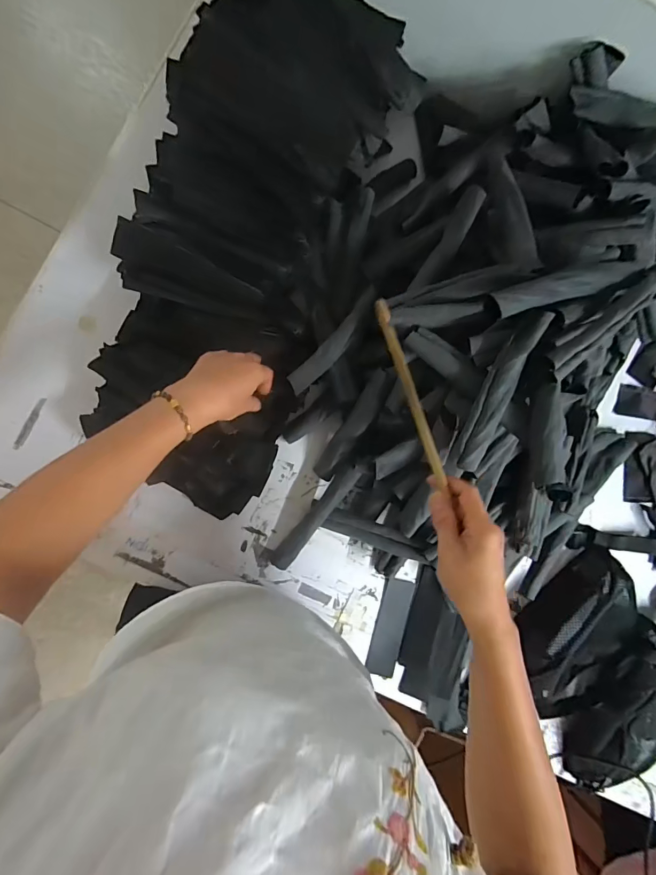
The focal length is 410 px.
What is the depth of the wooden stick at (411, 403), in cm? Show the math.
Endpoints: (378, 300), (442, 488)
Physical span: about 19.4 cm
Span in the image = sqrt((442 - 378)^2 + (488 - 300)^2) = 199 px
Depth = focal length * physical span / span in the image = 410 * 19.4 / 199 = 40.0 cm
